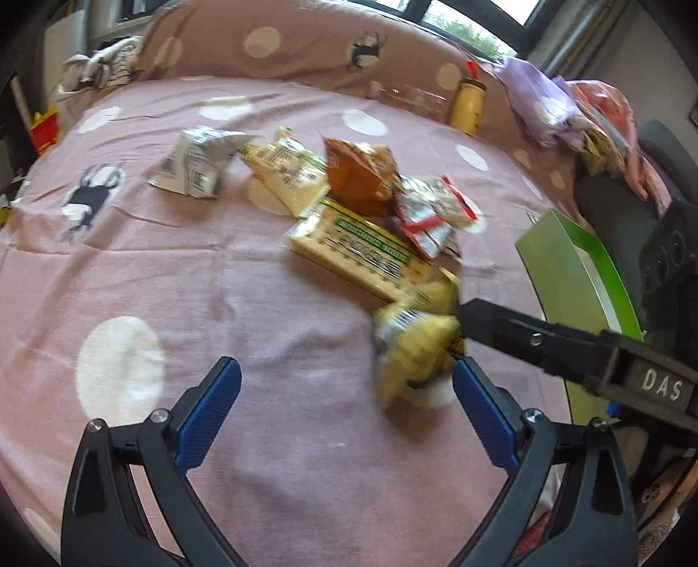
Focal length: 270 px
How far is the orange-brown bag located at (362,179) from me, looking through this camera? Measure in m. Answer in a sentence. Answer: Looking through the camera, the orange-brown bag located at (362,179) is about 0.182m away.
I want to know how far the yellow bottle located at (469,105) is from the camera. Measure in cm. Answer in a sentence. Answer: From where the picture was taken, the yellow bottle located at (469,105) is about 44.7cm away.
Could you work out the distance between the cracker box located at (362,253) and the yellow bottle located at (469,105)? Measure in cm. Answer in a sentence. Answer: The cracker box located at (362,253) and the yellow bottle located at (469,105) sit about 52.2cm from each other.
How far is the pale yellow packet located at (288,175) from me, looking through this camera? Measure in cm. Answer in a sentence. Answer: The pale yellow packet located at (288,175) appears at a camera distance of 19.8cm.
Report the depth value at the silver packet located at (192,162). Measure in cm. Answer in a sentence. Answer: The camera is separated from the silver packet located at (192,162) by 16.2cm.
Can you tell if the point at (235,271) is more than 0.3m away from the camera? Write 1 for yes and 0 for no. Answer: 0
